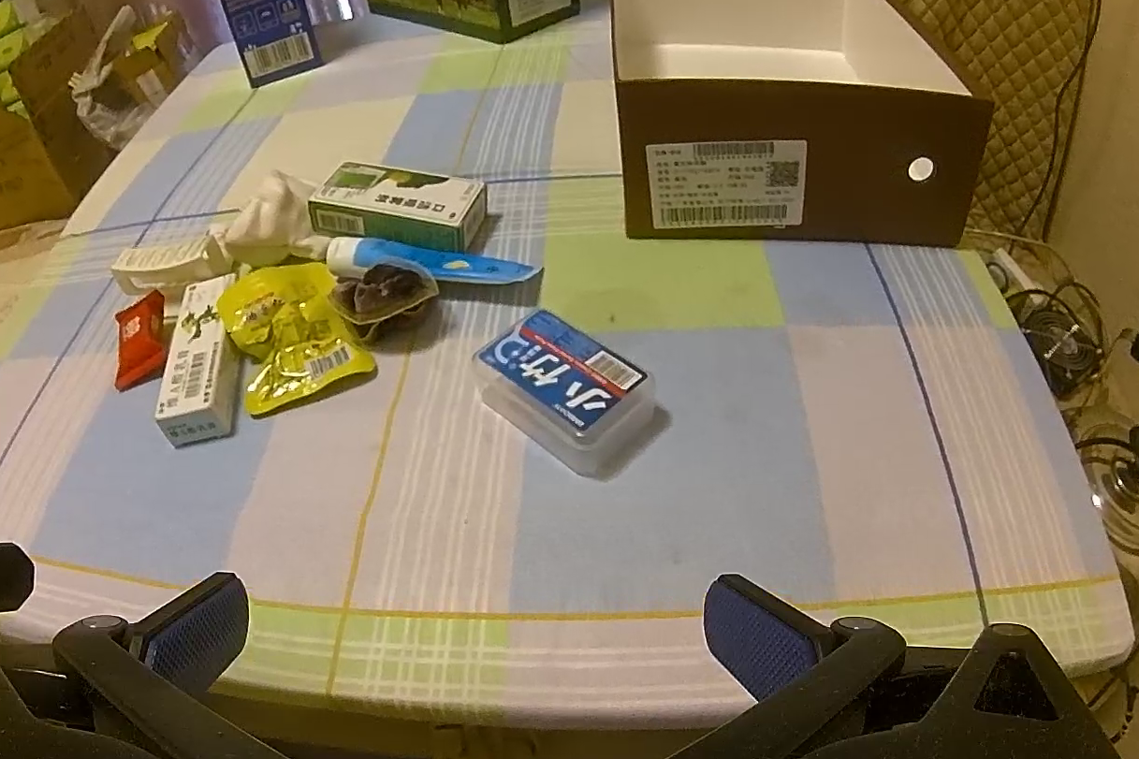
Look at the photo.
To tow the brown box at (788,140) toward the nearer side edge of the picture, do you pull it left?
no
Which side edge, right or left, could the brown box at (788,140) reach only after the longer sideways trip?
left
